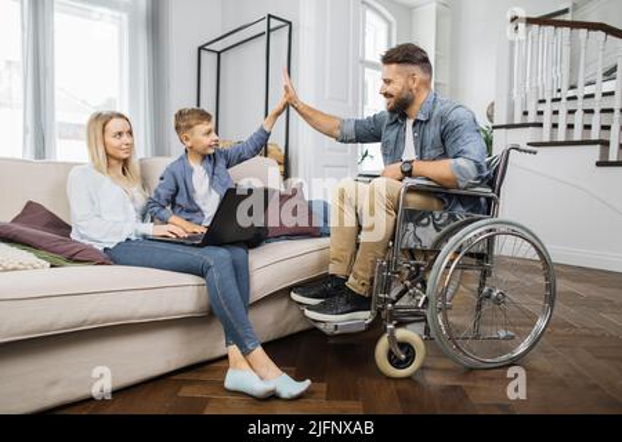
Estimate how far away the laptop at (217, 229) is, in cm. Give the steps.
Edges: (148, 238), (263, 240)
Physical size ≈ 35.4 cm
Size in the image = √((263 - 148)² + (240 - 238)²) = 115 px
Focal length ≈ 470 px
Depth = focal length · physical size / size in the image = 470 · 35.4 / 115 = 144.7 cm
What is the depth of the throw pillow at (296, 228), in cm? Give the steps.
Edges: (267, 233), (322, 233)
Physical size ≈ 22.5 cm
Size in the image = 322 - 267 = 55 px
Depth = focal length · physical size / size in the image = 470 · 22.5 / 55 = 192.3 cm
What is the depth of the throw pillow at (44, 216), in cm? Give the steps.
Edges: (11, 221), (69, 237)
Physical size ≈ 20.7 cm
Size in the image = √((69 - 11)² + (237 - 221)²) = 60 px
Depth = focal length · physical size / size in the image = 470 · 20.7 / 60 = 162.2 cm
